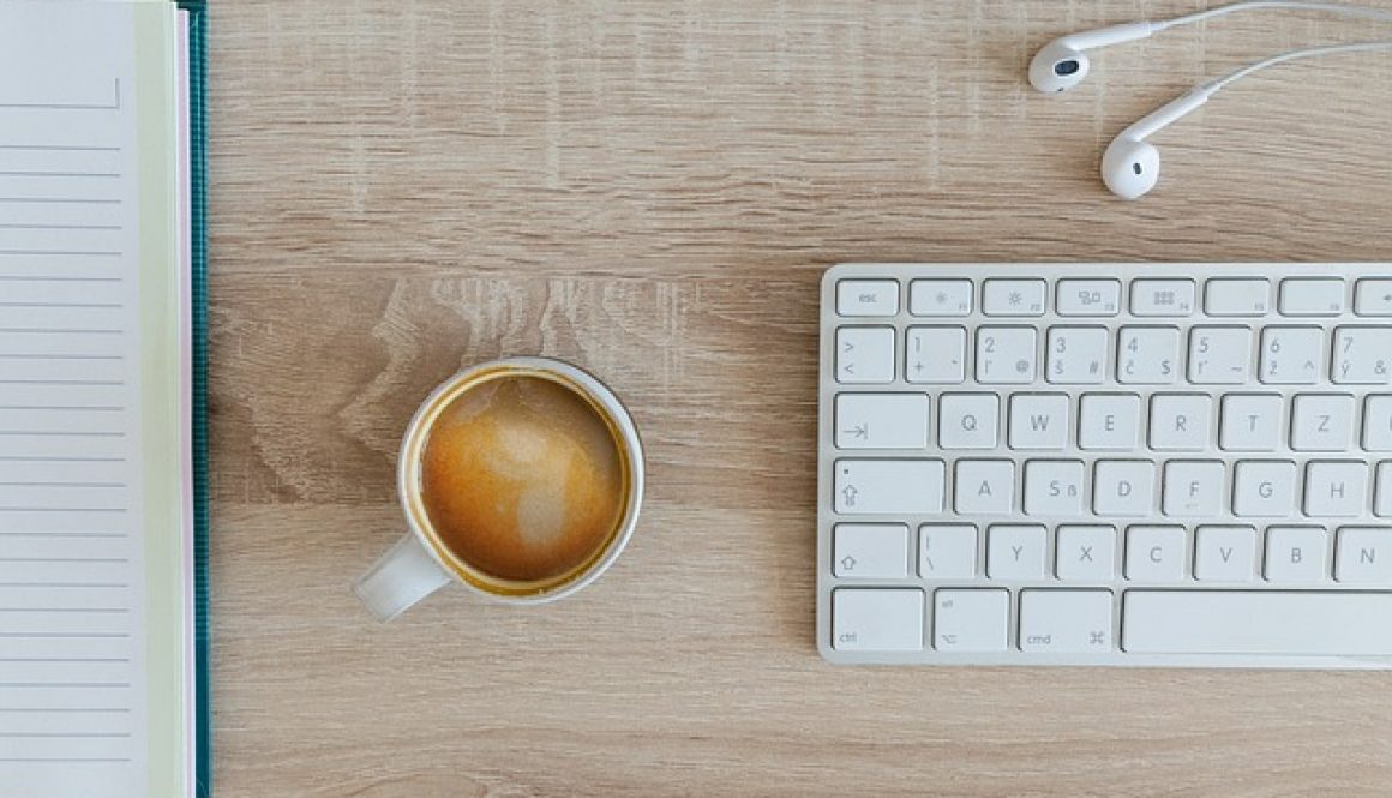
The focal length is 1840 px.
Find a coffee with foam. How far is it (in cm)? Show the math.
Pixel: (523, 478)
Edge pixels: (462, 389), (585, 567)
Size in the image = √((585 - 462)² + (567 - 389)²) = 216 px
True size ≈ 5.7 cm
Depth = focal length · true size / size in the image = 1840 · 5.7 / 216 = 48.6 cm
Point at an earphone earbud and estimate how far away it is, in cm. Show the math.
Pixel: (1073, 57)
Edge pixels: (1030, 79), (1149, 23)
Size in the image = √((1149 - 1030)² + (79 - 23)²) = 132 px
True size ≈ 3.4 cm
Depth = focal length · true size / size in the image = 1840 · 3.4 / 132 = 47.4 cm
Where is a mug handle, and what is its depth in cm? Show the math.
Pixel: (400, 579)
Edge pixels: (364, 604), (432, 556)
Size in the image = √((432 - 364)² + (604 - 556)²) = 83 px
True size ≈ 2.1 cm
Depth = focal length · true size / size in the image = 1840 · 2.1 / 83 = 46.6 cm
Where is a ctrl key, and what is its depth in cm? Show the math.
Pixel: (877, 621)
Edge pixels: (832, 621), (922, 621)
Size in the image = 922 - 832 = 90 px
True size ≈ 2.4 cm
Depth = focal length · true size / size in the image = 1840 · 2.4 / 90 = 49.1 cm
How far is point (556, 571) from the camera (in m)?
0.484
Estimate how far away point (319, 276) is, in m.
0.502
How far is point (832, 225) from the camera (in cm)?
49.7
